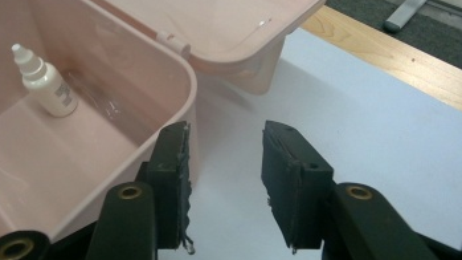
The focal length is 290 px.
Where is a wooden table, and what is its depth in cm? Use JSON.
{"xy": [399, 55], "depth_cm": 34.3}
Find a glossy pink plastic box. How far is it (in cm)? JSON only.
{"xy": [74, 169], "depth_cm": 26.3}
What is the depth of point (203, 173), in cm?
25.6
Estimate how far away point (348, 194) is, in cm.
6.8
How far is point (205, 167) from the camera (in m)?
0.258
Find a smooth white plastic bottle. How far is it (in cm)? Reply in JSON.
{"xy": [46, 85], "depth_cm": 25.4}
